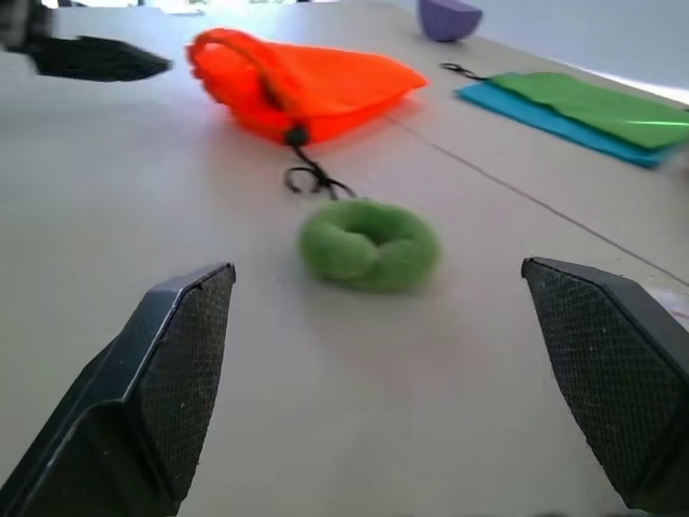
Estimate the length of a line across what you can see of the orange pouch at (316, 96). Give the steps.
True size ≈ 16.5 cm
Opposite edges: (195, 75), (388, 109)
Size in the image = √((388 − 195)² + (109 − 75)²) = 196 px
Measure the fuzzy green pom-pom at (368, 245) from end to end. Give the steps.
True size ≈ 6.4 cm
Opposite edges: (302, 232), (437, 260)
Size in the image = √((437 − 302)² + (260 − 232)²) = 138 px
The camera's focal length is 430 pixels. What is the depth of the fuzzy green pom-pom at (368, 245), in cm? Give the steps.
Distance = focal length × true size ÷ size in the image = 430 × 6.4 ÷ 138 = 19.9 cm
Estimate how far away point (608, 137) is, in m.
0.392
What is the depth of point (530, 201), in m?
0.285
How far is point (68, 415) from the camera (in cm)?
5.3
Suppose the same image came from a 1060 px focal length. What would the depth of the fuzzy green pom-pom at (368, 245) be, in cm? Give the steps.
Distance = focal length × true size ÷ size in the image = 1060 × 6.4 ÷ 138 = 49.2 cm
